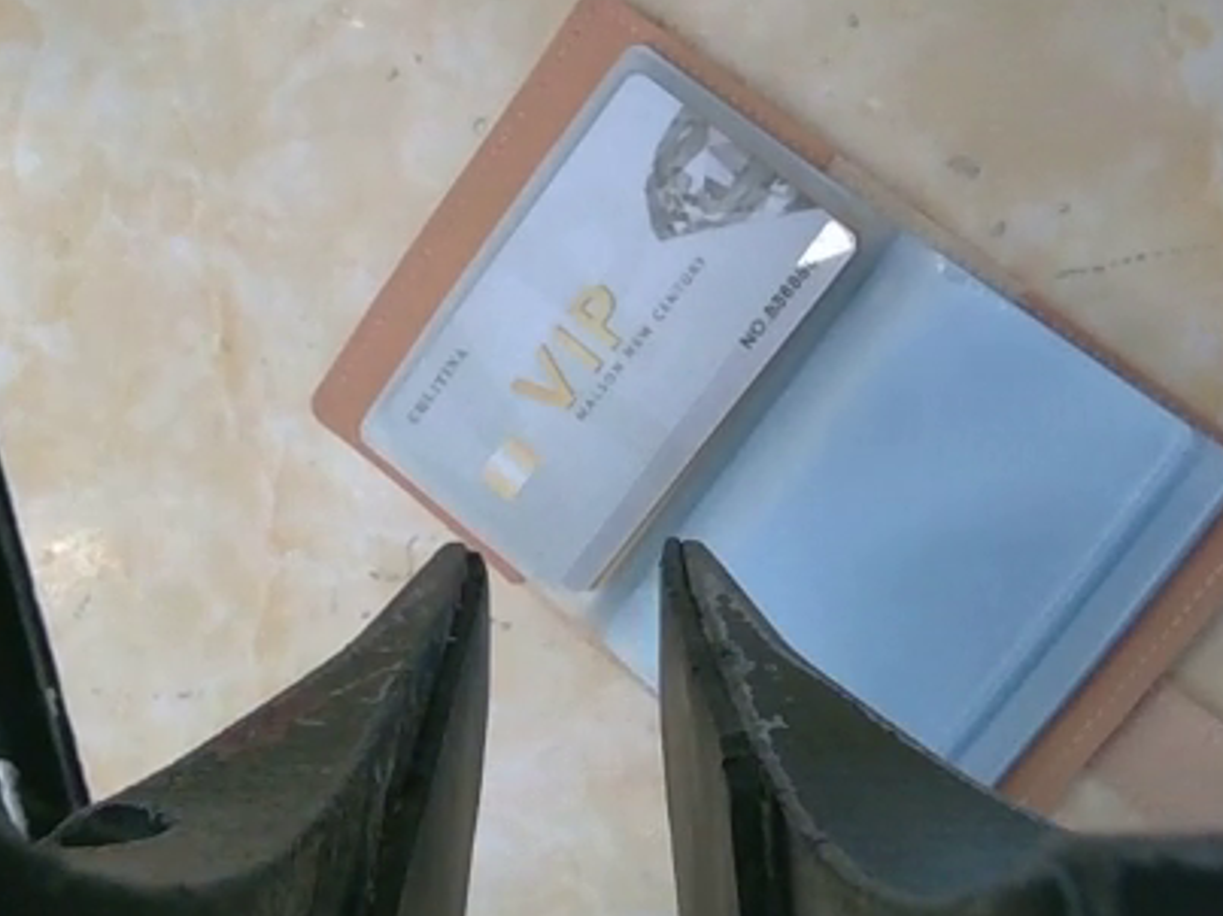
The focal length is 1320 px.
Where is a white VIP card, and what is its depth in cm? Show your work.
Pixel: (675, 247)
Opposite edges: (491, 240), (729, 413)
Apparent size = sqrt((729 - 491)**2 + (413 - 240)**2) = 294 px
Physical size ~ 5.7 cm
Distance = focal length * physical size / apparent size = 1320 * 5.7 / 294 = 25.6 cm
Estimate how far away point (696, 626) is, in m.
0.117
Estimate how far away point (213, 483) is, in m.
0.283
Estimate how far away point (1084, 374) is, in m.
0.223
